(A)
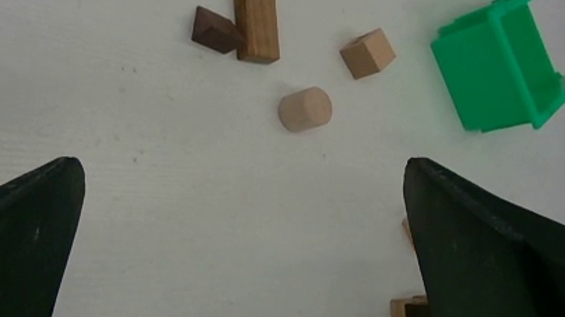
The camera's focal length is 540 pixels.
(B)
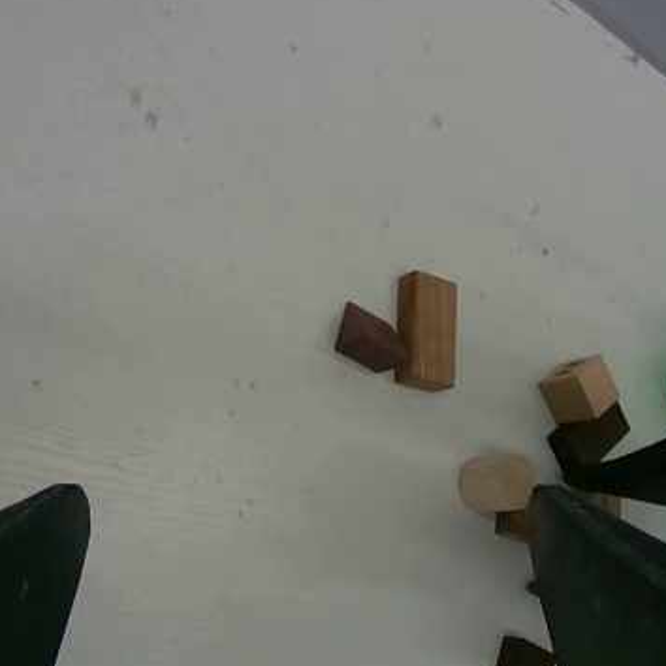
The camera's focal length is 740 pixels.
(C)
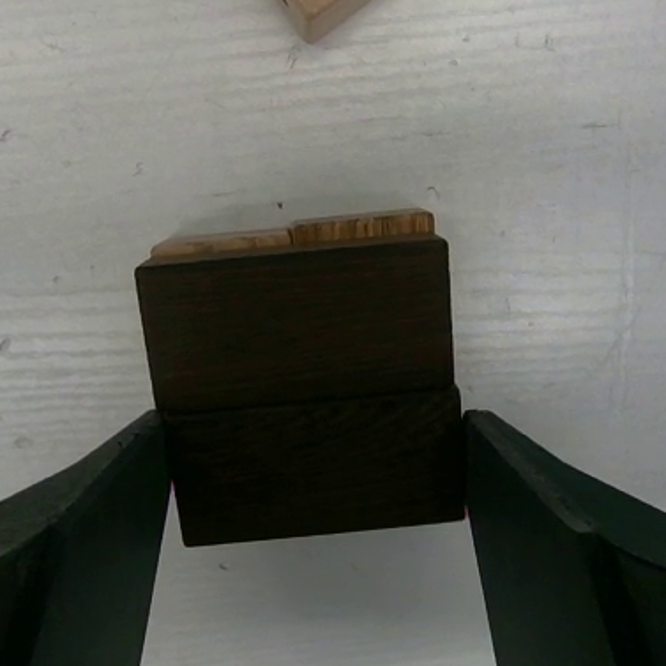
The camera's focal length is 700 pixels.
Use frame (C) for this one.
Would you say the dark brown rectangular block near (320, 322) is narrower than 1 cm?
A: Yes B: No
B
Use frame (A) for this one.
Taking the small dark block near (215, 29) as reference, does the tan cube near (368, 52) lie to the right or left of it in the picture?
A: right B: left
A
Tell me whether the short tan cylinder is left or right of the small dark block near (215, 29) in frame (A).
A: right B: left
A
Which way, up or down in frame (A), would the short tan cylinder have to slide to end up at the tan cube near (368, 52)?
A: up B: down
A
